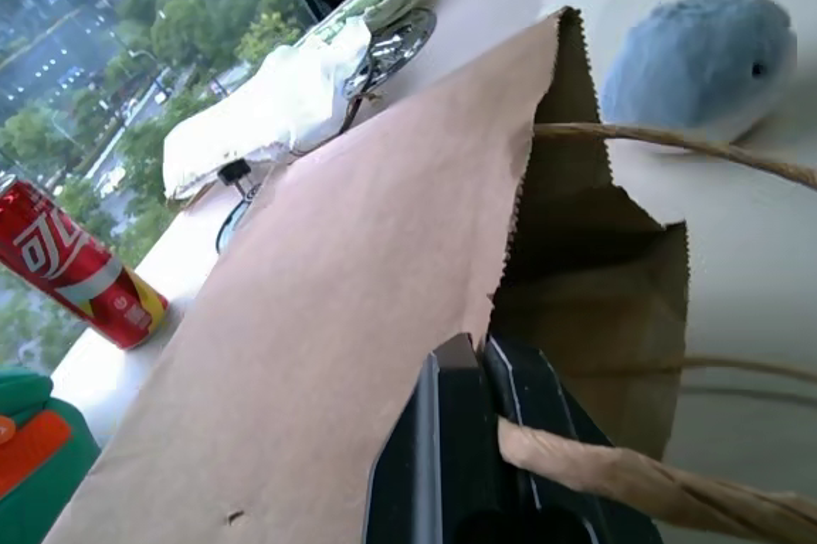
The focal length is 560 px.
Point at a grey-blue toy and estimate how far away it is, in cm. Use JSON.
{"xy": [704, 67], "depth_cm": 23.8}
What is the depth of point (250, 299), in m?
0.200
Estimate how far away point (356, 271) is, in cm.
16.0
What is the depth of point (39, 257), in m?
0.443
